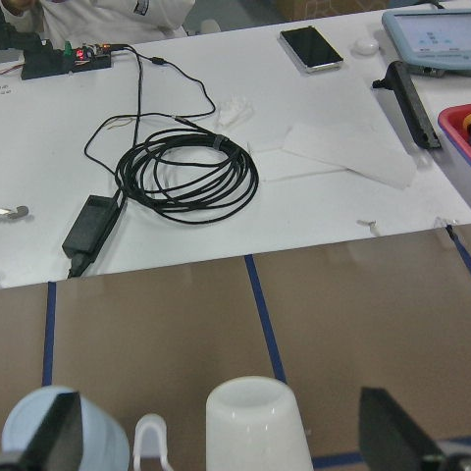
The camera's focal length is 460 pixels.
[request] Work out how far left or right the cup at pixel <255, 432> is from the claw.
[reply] 3.2 cm right
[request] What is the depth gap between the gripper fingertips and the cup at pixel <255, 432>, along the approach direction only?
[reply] 11.8 cm
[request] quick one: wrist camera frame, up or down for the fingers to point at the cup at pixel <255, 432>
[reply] down
